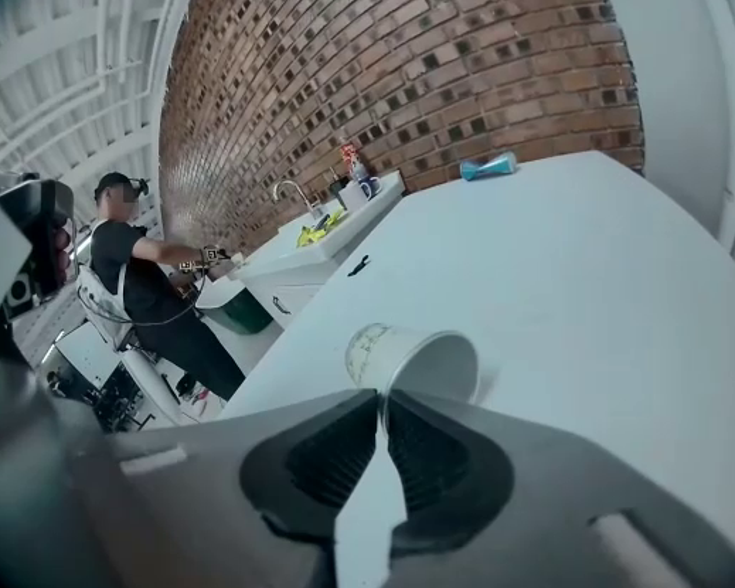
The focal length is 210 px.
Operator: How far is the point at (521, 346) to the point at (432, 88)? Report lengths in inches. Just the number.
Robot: 31.0
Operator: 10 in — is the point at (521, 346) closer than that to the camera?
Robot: Yep.
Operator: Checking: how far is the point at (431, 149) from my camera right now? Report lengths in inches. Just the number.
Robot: 25.5
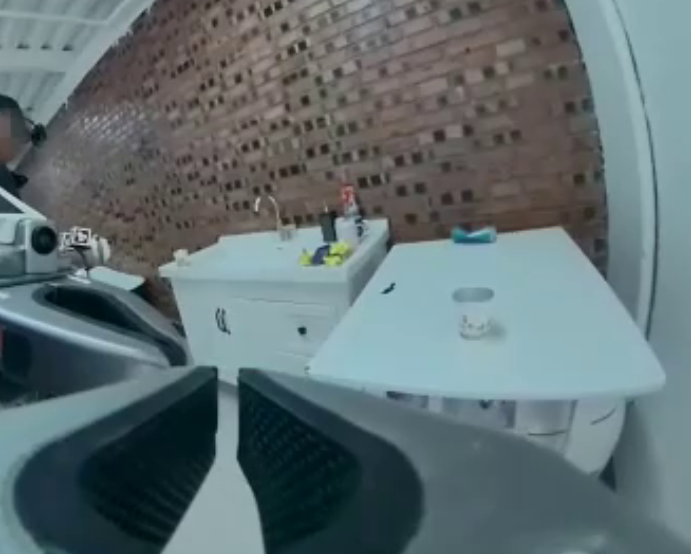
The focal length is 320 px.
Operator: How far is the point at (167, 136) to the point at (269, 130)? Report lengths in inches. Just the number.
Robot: 33.9
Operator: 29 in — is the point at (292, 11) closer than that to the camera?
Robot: Nope.
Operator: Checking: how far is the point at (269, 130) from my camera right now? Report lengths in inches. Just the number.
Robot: 58.3
